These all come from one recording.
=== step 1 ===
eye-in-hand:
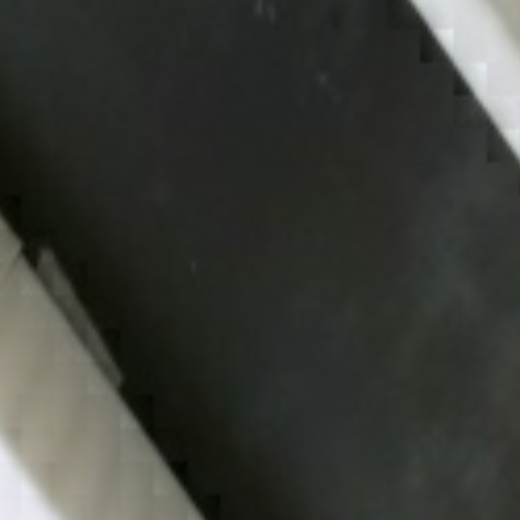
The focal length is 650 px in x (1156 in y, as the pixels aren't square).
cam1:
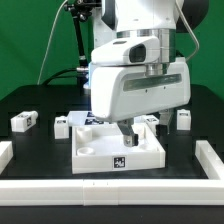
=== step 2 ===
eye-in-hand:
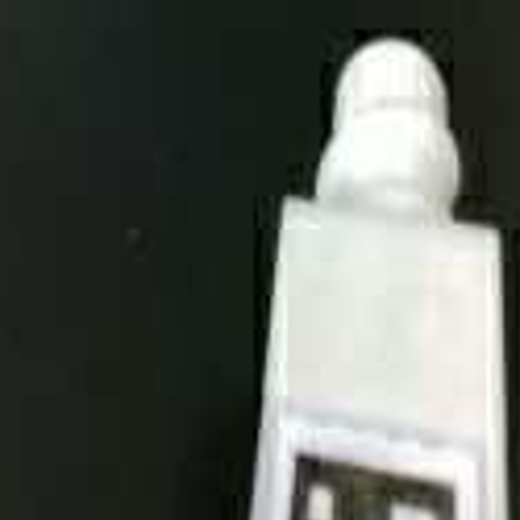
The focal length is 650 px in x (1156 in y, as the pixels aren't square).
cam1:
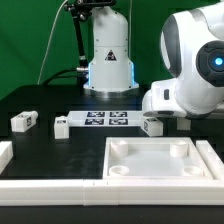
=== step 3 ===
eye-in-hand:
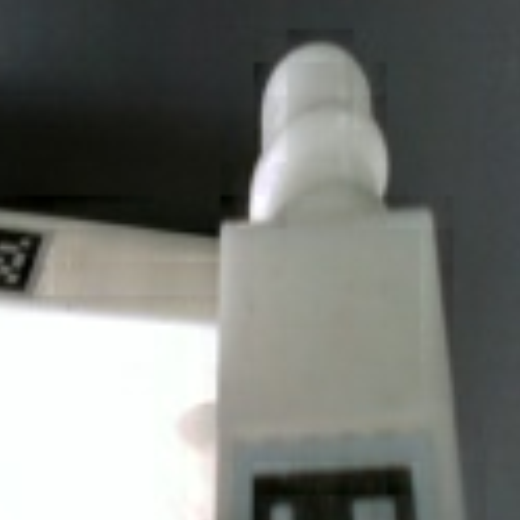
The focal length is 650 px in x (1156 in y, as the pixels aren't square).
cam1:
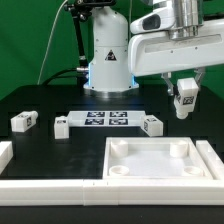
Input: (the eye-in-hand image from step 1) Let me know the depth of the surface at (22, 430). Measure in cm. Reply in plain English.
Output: Around 13.4 cm.
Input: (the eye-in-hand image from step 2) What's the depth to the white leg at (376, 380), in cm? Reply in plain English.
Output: 8.4 cm or so.
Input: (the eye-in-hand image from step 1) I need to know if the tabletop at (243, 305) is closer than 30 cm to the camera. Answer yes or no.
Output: yes
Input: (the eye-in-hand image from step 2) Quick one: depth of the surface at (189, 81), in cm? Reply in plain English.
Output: 14.9 cm or so.
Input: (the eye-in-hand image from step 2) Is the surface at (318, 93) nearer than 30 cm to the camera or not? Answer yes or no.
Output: yes
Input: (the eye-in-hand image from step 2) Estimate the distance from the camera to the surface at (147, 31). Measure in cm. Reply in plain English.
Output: 15.5 cm, roughly.
